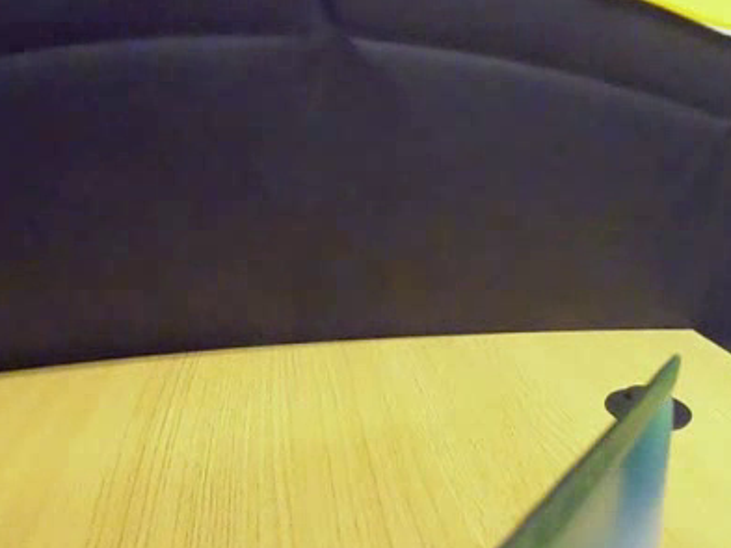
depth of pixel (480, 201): 399 millimeters.
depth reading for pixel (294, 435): 314 millimeters.
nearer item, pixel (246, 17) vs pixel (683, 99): Pixel (246, 17).
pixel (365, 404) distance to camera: 348 millimeters.
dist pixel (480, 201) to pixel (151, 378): 257 millimeters.
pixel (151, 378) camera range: 386 millimeters.
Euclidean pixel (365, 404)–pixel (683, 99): 336 millimeters.
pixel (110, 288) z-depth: 381 millimeters.
